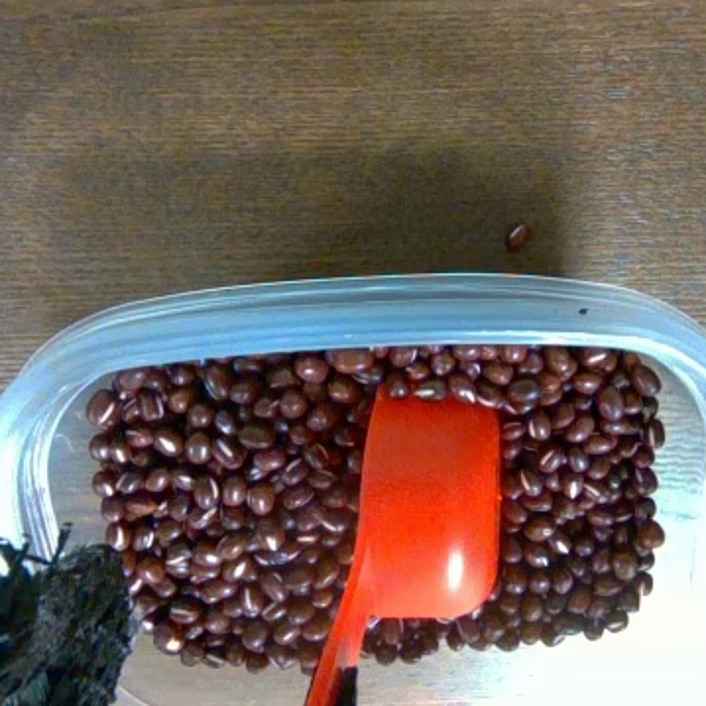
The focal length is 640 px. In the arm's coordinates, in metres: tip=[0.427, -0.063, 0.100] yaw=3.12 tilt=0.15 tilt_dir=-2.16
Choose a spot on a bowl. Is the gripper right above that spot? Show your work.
Bowl: pixel (665, 659)
Going straight down, the gripper lands at: (425, 447)
Gap right in the image ≈ 0.095 m
Gap up in the image ≈ -0.124 m
Image right, in the arm's axes = (cos(yaw), sin(yaw)) = (cos(3.12), sin(3.12)) = (-1.000, 0.022)
Image up, in the arm's axes = (-sin(yaw), cos(yaw)) = (-0.022, -1.000)
Move = gap right × image right + gap up × image up = 0.095 × (-1.000, 0.022) + (-0.124) × (-0.022, -1.000) = (-0.092, 0.126) m
Goal = tip + move = (0.427, -0.063) + (-0.092, 0.126) = (0.335, 0.063) m
Distance to move = √((-0.092)² + 0.126²) = 0.156 m
Lined up (within 0.02 m)? 0.156 ≥ 0.02, so no
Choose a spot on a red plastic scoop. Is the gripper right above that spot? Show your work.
Red plastic scoop: pixel (429, 529)
Going straight down, the gripper lands at: (425, 447)
Gap right in the image ≈ 0.000 m
Gap up in the image ≈ -0.017 m
Image right, in the arm's axes = (cos(yaw), sin(yaw)) = (cos(3.12), sin(3.12)) = (-1.000, 0.022)
Image up, in the arm's axes = (-sin(yaw), cos(yaw)) = (-0.022, -1.000)
Move = gap right × image right + gap up × image up = 0.000 × (-1.000, 0.022) + (-0.017) × (-0.022, -1.000) = (0.000, 0.017) m
Goal = tip + move = (0.427, -0.063) + (0.000, 0.017) = (0.427, -0.046) m
Distance to move = √(0.000² + 0.017²) = 0.017 m
Lined up (within 0.02 m)? 0.017 < 0.02, so yes
